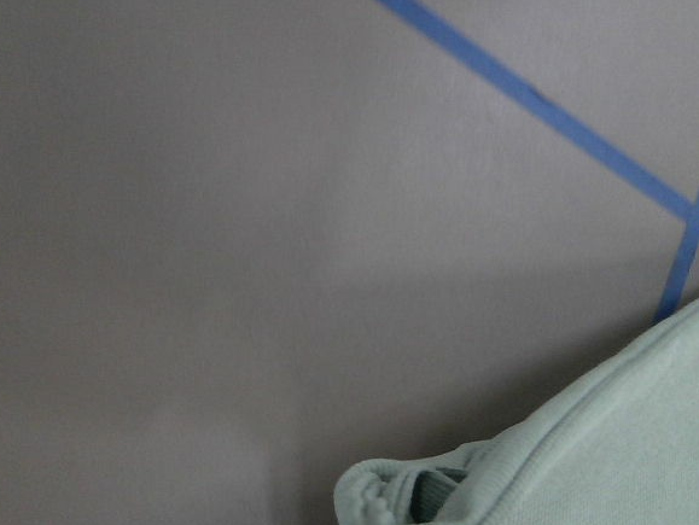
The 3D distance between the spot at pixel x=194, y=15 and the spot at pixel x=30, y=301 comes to 4 inches.
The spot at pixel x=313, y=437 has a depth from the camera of 8 inches.
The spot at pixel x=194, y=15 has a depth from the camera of 8 inches.
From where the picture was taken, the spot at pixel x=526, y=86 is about 9 inches away.
